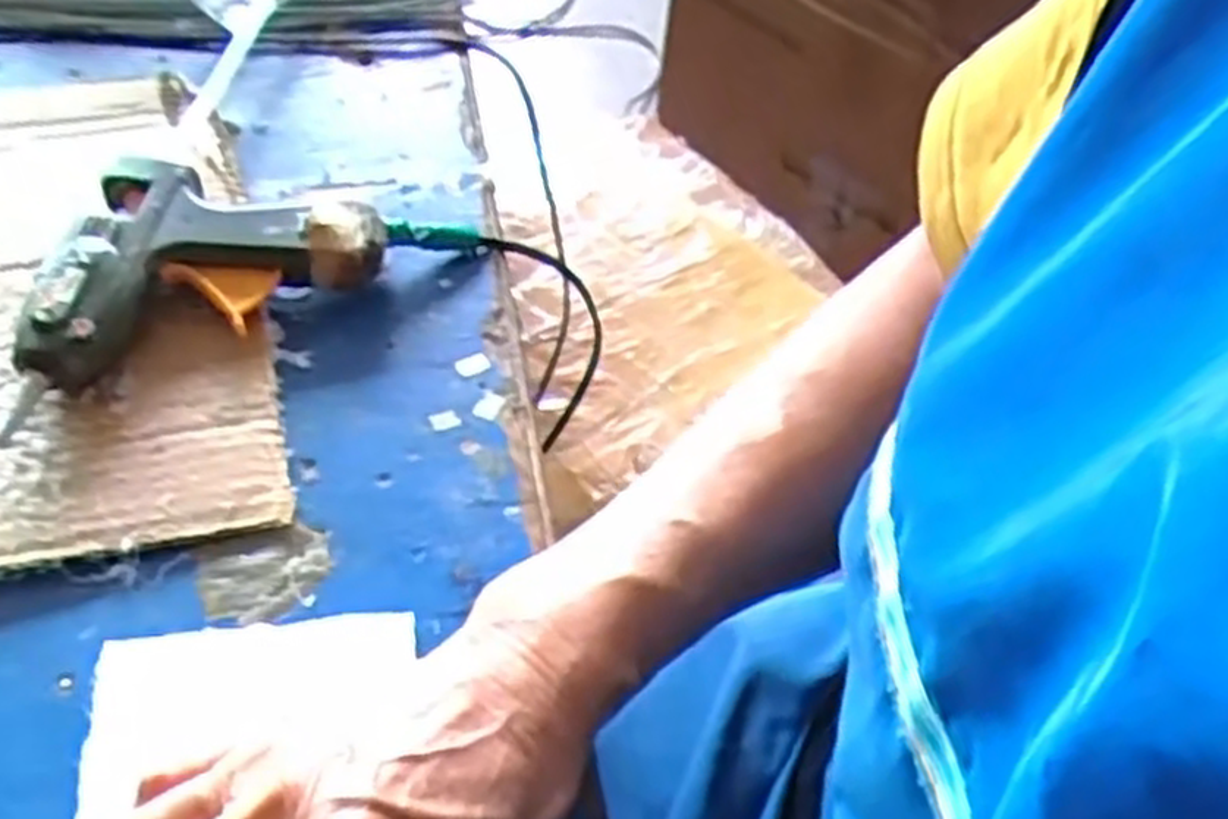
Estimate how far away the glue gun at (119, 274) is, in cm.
40.9
